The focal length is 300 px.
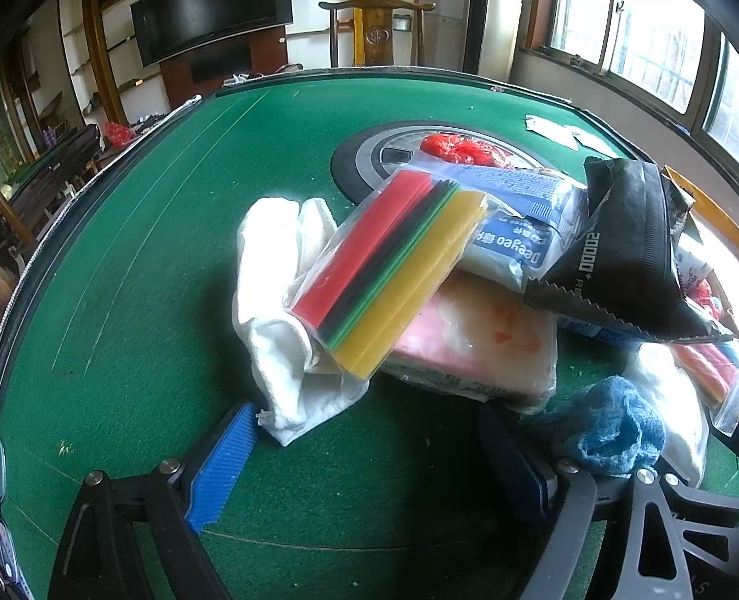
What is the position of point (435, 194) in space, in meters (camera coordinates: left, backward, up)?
(-0.025, -0.111, 0.041)

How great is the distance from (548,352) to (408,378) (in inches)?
2.30

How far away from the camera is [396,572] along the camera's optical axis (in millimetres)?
77

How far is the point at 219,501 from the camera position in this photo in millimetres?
69

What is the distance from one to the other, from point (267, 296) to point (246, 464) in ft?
0.233

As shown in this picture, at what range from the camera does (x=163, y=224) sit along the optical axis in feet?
0.681

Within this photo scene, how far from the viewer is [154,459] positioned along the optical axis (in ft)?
0.325

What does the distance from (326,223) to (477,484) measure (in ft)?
0.446

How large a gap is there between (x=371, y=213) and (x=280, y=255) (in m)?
0.046

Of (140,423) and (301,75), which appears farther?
(301,75)

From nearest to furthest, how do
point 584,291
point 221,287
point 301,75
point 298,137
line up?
point 584,291, point 221,287, point 298,137, point 301,75

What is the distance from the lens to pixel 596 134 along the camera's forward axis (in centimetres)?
40.2

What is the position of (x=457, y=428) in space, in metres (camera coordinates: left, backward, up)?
(-0.037, -0.114, -0.052)

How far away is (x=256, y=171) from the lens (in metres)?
0.246

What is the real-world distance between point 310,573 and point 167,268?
19.6 centimetres

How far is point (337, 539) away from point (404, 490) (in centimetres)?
3.2

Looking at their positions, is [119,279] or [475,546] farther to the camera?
[119,279]

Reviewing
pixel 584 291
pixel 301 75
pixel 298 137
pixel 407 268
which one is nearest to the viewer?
pixel 584 291

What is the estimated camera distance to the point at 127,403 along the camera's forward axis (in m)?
0.115

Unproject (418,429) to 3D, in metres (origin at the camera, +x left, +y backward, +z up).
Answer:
(-0.020, -0.115, -0.052)

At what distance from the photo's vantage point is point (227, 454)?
0.270ft

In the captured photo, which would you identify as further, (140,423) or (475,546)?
(140,423)

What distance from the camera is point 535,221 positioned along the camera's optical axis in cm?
10.6
